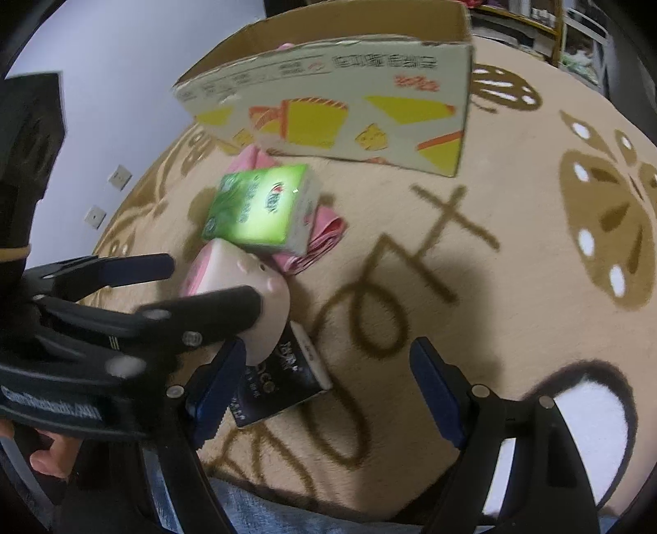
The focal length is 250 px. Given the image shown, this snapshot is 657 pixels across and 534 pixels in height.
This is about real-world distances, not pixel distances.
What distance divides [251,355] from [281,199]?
0.087 m

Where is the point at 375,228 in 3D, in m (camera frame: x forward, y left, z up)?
(0.175, -0.033, 0.031)

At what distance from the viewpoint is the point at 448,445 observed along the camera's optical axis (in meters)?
0.113

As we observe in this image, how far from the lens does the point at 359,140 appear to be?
6.78 inches

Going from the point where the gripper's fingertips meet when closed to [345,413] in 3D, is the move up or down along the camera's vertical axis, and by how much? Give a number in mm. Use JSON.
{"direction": "down", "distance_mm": 50}

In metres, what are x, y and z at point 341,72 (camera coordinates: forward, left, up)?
(0.115, -0.008, 0.117)

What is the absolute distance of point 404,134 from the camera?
0.150 m

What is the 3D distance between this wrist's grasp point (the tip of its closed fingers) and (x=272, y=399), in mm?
49

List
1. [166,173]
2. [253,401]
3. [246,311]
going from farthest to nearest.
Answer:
[166,173]
[253,401]
[246,311]

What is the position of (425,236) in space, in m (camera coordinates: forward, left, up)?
(0.162, -0.066, 0.025)

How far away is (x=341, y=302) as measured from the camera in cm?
16.3

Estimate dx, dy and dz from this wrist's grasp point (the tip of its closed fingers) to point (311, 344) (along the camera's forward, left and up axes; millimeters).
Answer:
(26, 12, -9)

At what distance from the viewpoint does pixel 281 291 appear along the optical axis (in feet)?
0.443

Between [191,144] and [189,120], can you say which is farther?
[189,120]

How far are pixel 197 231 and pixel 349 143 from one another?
16.1 centimetres

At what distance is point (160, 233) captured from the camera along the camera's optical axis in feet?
0.775

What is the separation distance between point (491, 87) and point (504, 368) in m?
0.299

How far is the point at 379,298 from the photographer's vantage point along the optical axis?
0.157 metres

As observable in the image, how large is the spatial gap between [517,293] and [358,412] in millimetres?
126

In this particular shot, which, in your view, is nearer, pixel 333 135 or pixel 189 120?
pixel 333 135

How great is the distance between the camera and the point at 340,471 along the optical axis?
0.409ft

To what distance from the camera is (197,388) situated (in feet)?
0.238

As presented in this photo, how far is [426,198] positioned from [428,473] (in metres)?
0.188

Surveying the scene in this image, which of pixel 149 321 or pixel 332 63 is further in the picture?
pixel 332 63

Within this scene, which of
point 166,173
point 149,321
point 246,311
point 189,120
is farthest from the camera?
point 189,120

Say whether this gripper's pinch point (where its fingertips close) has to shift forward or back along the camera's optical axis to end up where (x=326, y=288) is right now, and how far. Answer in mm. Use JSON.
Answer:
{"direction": "forward", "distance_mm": 40}

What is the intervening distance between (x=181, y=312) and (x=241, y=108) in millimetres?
178
